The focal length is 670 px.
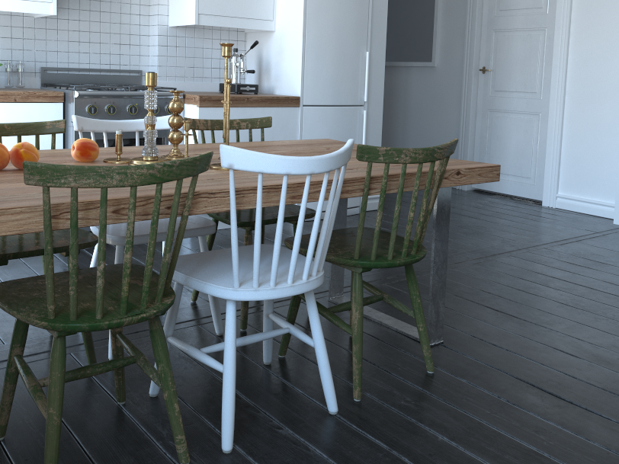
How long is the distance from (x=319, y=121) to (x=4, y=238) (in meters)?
2.73

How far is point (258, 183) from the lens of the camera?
1.75 metres

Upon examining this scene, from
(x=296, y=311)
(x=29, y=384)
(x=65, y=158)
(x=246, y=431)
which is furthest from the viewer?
(x=296, y=311)

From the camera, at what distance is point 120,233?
241 centimetres

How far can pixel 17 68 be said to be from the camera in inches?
160

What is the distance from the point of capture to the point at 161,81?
15.1 ft

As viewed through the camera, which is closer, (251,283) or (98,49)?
(251,283)

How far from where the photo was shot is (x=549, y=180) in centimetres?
561

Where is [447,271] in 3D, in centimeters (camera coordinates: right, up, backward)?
(74, -21, -368)

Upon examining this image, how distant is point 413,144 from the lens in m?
6.79

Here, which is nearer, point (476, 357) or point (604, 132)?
point (476, 357)

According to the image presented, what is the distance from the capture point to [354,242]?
2.40 meters

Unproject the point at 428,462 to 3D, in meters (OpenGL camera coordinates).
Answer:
(0.32, -0.61, -1.91)

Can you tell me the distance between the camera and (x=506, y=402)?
2267mm

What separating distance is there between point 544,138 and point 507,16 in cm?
114

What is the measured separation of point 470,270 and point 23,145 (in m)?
2.51

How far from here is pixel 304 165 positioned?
5.79 ft

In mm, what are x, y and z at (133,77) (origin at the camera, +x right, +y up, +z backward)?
(-1241, 1082, -4597)

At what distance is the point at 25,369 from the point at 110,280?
30cm

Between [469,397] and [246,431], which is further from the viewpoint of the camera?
[469,397]

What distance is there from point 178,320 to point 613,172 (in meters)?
3.82

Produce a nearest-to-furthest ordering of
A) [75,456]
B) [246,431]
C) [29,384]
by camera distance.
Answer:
1. [29,384]
2. [75,456]
3. [246,431]

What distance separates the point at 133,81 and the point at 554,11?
137 inches
